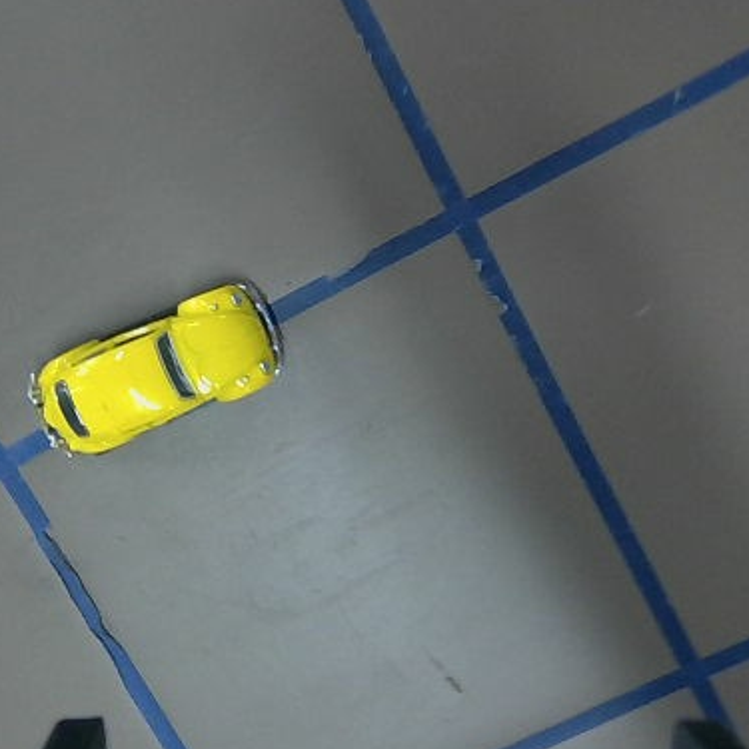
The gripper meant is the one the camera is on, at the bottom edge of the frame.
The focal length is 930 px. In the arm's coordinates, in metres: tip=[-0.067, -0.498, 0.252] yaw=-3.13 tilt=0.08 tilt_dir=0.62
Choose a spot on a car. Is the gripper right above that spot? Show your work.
Car: at (214, 350)
Where the gripper would land: (380, 440)
Offset right in the image ≈ -0.070 m
Offset up in the image ≈ 0.046 m
Image right, in the arm's axes = (cos(yaw), sin(yaw)) = (cos(-3.13), sin(-3.13)) = (-1.000, -0.012)
Image up, in the arm's axes = (-sin(yaw), cos(yaw)) = (0.012, -1.000)
Move = offset right * image right + offset up * image up = -0.070 * (-1.000, -0.012) + 0.046 * (0.012, -1.000) = (0.071, -0.045) m
Goal = tip + move = (-0.067, -0.498) + (0.071, -0.045) = (0.004, -0.543) m
Length of the move = sqrt(0.071^2 + (-0.045)^2) = 0.084 m
Lined up (within 0.02 m)? 0.084 >= 0.02, so no
